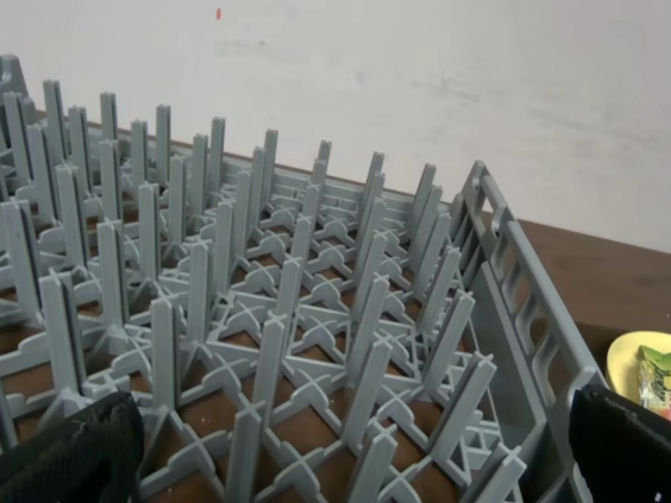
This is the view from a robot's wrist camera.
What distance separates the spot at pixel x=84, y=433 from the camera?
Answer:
3.2 in
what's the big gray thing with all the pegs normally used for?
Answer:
holding dishes
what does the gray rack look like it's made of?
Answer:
plastic
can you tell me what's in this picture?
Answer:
a gray peg rack sits on a brown surface in front of a whitish wall, with part of a yellow plate holding a colorful packet off to the right and dark gripper fingers at the bottom corners.
